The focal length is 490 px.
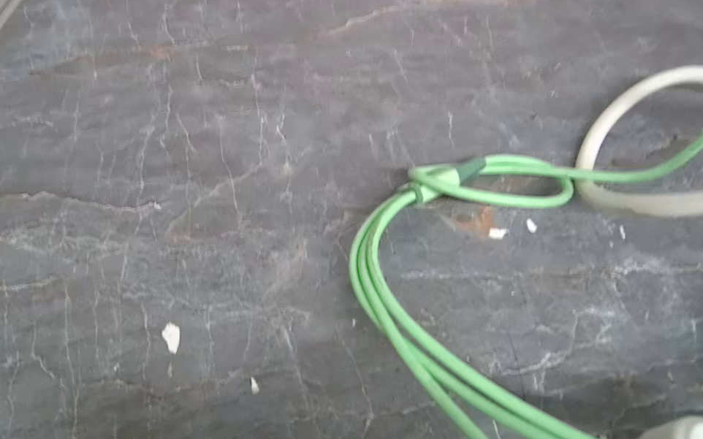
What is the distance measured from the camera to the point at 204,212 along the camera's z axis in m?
0.196

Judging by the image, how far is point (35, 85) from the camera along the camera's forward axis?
0.762 feet

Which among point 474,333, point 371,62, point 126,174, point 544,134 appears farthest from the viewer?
point 371,62

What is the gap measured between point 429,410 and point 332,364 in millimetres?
33

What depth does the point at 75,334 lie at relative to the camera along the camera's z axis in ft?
0.527

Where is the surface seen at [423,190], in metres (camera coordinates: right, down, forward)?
(0.027, -0.011, 0.208)

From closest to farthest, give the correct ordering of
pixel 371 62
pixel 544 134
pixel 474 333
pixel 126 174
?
pixel 474 333, pixel 126 174, pixel 544 134, pixel 371 62

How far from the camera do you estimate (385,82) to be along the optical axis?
0.251 m

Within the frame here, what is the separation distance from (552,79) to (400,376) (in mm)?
164

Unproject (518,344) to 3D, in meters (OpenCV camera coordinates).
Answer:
(0.054, 0.040, 0.179)

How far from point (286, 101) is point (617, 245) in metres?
0.148

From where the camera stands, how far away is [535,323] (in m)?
0.184

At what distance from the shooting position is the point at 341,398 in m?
0.161

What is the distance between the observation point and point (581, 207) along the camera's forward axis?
21.5 centimetres

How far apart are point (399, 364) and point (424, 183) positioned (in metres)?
0.072

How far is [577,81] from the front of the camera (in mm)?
261

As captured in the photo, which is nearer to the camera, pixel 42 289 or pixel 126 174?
pixel 42 289

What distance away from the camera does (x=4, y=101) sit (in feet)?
0.732

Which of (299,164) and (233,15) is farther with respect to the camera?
(233,15)

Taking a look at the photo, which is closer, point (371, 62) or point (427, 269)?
point (427, 269)

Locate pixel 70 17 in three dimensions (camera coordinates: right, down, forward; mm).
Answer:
(-167, -113, 267)

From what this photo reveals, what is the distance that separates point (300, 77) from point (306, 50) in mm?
21

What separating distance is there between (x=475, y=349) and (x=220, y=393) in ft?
0.286
